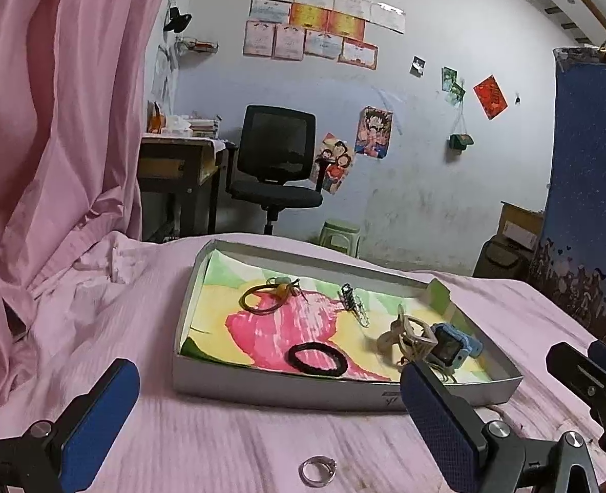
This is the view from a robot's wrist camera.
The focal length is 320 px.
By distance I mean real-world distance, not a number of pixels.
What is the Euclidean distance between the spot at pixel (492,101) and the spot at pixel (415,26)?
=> Estimated: 93 centimeters.
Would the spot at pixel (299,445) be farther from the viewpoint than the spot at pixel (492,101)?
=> no
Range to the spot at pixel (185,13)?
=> Close to 159 centimeters.
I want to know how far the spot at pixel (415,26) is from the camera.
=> Estimated at 194 centimeters.
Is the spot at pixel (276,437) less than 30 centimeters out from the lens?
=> yes
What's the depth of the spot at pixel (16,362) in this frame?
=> 25 centimeters from the camera.
